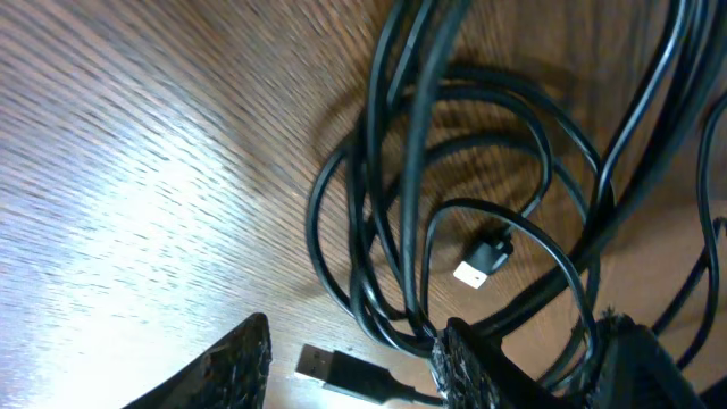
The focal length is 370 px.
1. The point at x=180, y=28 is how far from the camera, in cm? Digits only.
6.4
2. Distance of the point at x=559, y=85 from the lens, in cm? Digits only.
10.2
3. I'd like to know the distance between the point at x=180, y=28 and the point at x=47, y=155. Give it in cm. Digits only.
3.9
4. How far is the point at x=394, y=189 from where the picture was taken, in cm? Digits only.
11.0
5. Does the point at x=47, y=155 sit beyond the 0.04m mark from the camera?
yes
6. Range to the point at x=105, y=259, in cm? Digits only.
10.1
